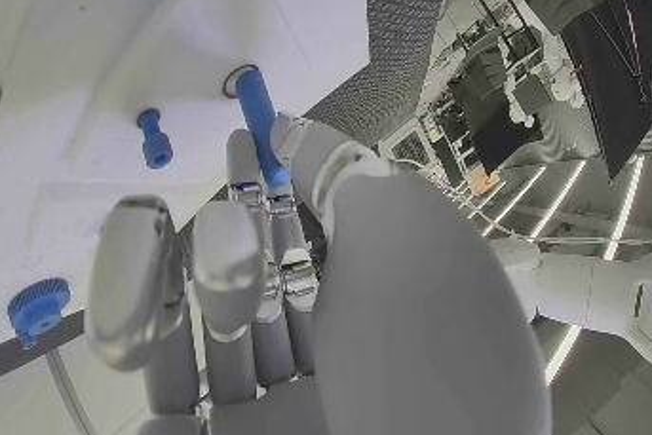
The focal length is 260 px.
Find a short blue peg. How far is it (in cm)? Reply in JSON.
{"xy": [154, 137], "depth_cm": 9.4}
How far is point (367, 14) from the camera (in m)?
0.16
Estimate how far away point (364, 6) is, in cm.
13.7
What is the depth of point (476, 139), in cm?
221.9
